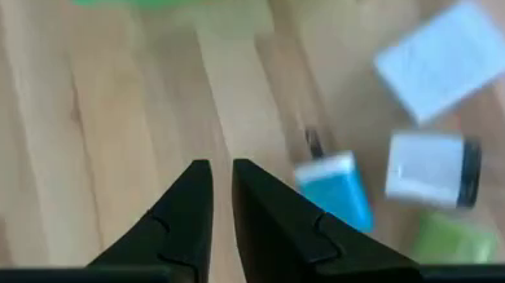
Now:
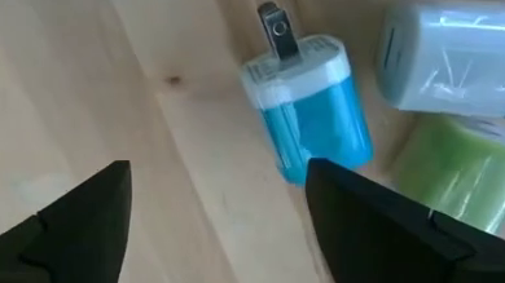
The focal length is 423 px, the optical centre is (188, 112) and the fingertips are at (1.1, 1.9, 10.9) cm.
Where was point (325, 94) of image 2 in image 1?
[339, 179]
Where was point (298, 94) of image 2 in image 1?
[321, 176]
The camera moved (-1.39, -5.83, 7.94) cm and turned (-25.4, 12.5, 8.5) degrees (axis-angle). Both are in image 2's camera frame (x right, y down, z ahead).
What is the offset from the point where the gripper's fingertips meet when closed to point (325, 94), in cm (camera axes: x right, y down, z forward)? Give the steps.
In image 1: (339, 179)
Lens distortion: small
With the camera's turn undone = (339, 179) rotated by (25.4, -12.5, -8.5) degrees = (238, -27)
Disparity in y = -27 - 94 = -121 px
Pixels from centre = -27 - 112 = -139 px
Depth = (focal length × move down - pixels from centre × move ahead) / disparity = (423 × (-5.83) - (-139) × 7.94) / (-121) = (-2466.09 - (-1103.66)) / (-121) = -1362.43 / (-121) = 11.3 cm
Right of the camera = (x - centre x) × depth / focal length = (325 - 188) × 11.3 / 423 = 3.7 cm
Down from the camera = (y - centre y) × depth / focal length = (94 - 112) × 11.3 / 423 = -0.5 cm
From the fingertips = (right, down, depth) - fingertips = (3.7, -0.5, 11.3) - (1.1, 1.9, 10.9) = (2.6, -2.4, 0.4) cm
Between the fingers? no
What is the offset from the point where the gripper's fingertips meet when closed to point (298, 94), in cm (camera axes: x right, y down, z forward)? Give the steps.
In image 1: (321, 176)
Lens distortion: small
With the camera's turn undone = (321, 176) rotated by (25.4, -12.5, -8.5) degrees = (221, -28)
Disparity in y = -28 - 94 = -122 px
Pixels from centre = -28 - 112 = -140 px
Depth = (focal length × move down - pixels from centre × move ahead) / disparity = (423 × (-5.83) - (-140) × 7.94) / (-122) = (-2466.09 - (-1111.6)) / (-122) = -1354.49 / (-122) = 11.1 cm
Right of the camera = (x - centre x) × depth / focal length = (298 - 188) × 11.1 / 423 = 2.9 cm
Down from the camera = (y - centre y) × depth / focal length = (94 - 112) × 11.1 / 423 = -0.5 cm
From the fingertips = (right, down, depth) - fingertips = (2.9, -0.5, 11.1) - (1.1, 1.9, 10.9) = (1.8, -2.4, 0.2) cm
Between the fingers? no
